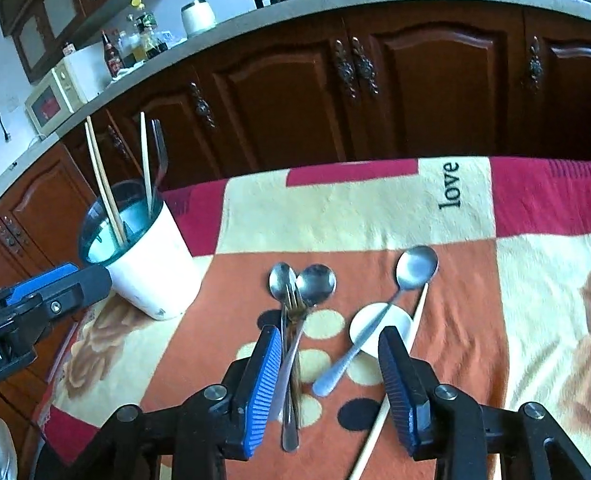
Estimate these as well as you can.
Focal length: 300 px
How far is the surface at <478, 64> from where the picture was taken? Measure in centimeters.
49.4 cm
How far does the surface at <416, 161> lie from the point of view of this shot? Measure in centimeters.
32.1 cm
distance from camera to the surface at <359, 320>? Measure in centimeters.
25.7 cm
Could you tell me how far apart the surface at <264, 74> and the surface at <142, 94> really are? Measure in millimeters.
402 mm
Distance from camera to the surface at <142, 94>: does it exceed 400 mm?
yes
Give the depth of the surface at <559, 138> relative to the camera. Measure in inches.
20.2 in
